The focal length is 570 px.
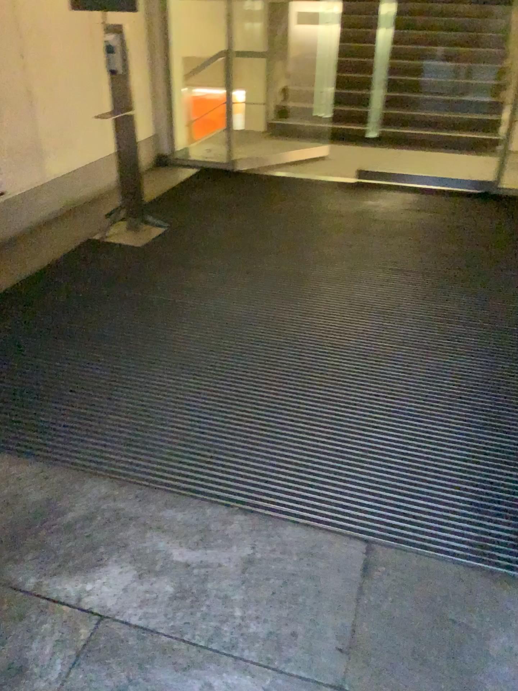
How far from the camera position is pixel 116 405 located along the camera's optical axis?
242 cm

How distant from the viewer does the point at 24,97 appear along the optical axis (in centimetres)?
383

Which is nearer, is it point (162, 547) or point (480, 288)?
point (162, 547)

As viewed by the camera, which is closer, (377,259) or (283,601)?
(283,601)

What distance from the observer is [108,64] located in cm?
384

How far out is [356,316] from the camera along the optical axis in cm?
316

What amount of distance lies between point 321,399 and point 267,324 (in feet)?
2.31

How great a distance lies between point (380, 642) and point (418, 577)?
0.83 feet

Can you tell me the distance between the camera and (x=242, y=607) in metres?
1.62

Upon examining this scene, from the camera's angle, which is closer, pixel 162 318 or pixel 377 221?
pixel 162 318

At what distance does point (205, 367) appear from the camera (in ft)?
8.86

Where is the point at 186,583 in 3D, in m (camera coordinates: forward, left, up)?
(1.68, 0.21, -0.72)

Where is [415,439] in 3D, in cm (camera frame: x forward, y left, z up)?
(227, -62, -40)

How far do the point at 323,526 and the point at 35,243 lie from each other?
300 cm

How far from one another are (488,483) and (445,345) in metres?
0.98

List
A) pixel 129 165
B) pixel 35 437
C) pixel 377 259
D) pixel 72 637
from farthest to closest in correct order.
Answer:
pixel 129 165, pixel 377 259, pixel 35 437, pixel 72 637

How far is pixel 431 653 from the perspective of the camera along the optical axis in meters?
1.51

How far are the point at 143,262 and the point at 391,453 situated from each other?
2.19 meters

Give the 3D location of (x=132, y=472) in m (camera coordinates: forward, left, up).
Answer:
(2.07, 0.45, -0.49)

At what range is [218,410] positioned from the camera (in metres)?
2.42

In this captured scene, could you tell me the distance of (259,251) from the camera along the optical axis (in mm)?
3943

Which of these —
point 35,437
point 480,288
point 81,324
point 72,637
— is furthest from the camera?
point 480,288

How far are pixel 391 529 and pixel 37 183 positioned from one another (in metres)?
3.47
